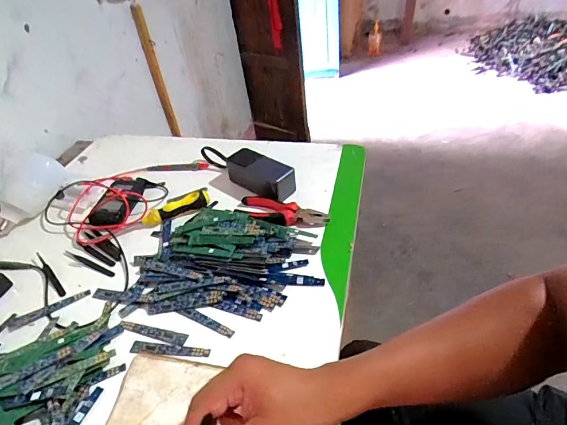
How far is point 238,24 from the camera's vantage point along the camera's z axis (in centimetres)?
173.1

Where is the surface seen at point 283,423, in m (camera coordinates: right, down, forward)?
(0.000, 0.173, 0.311)

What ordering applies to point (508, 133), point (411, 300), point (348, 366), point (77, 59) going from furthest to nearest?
point (508, 133)
point (411, 300)
point (77, 59)
point (348, 366)

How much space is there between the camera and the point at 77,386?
1.416 ft

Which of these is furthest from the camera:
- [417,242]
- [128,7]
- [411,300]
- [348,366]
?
[417,242]

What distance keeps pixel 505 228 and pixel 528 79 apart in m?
1.378

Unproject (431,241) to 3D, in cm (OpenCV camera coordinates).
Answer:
(55.4, 10.8, 142.7)

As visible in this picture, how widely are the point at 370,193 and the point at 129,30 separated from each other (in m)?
1.120

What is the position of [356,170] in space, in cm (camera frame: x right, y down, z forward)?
(14.7, -8.5, 76.9)

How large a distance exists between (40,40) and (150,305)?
68.5 cm

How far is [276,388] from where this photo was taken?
0.324 metres

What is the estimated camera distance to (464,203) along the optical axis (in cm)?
156.4

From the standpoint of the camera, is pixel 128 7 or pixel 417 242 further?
pixel 417 242

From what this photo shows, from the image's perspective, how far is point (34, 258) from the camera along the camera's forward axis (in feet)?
1.979

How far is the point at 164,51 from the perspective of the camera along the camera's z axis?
1313 millimetres

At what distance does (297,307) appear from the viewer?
49.7 cm

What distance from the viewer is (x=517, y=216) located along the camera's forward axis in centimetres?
148.7

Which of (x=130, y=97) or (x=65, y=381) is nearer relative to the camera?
(x=65, y=381)

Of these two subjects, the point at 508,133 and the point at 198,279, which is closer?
the point at 198,279

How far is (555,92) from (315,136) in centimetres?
151.1

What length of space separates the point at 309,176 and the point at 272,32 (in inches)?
44.02

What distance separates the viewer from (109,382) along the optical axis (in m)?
0.439

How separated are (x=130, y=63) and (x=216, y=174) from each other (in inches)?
23.84
